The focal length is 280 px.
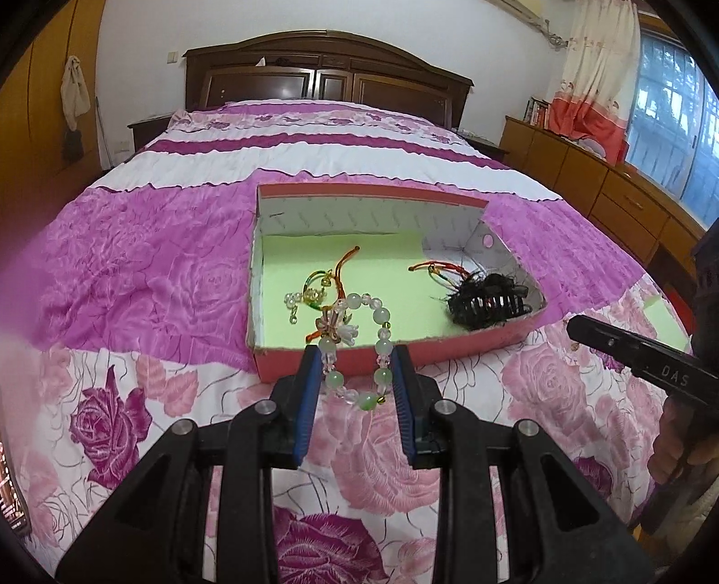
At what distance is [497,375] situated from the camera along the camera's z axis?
0.732 feet

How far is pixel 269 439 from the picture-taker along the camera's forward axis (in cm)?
6.6

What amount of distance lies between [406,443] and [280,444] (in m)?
0.036

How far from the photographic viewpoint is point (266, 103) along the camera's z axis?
1149 millimetres

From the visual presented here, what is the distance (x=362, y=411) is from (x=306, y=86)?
1842mm

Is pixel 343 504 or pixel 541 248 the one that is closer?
pixel 343 504

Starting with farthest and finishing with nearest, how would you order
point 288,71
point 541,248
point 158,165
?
1. point 288,71
2. point 158,165
3. point 541,248

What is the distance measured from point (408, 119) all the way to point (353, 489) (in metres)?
1.671

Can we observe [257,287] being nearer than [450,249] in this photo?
Yes

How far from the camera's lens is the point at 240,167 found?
51.7cm

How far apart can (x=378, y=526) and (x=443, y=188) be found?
1.940 feet

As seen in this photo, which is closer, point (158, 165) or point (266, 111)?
point (158, 165)

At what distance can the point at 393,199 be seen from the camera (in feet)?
0.936

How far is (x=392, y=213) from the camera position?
0.300 metres

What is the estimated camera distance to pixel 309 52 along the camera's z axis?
4.178 feet

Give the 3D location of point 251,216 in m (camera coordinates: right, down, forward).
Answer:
(-0.141, -0.099, 0.339)

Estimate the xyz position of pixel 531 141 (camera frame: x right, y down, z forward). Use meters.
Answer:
(1.319, -1.138, 1.606)

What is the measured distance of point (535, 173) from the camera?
162.4cm

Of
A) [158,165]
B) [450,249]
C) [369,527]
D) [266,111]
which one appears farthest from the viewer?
[266,111]

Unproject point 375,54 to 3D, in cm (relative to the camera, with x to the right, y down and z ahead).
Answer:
(11.5, -157.2, 135.5)

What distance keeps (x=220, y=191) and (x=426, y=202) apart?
35.1 cm

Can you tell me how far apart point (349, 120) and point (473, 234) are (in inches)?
40.99

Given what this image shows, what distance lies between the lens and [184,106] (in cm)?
131.0
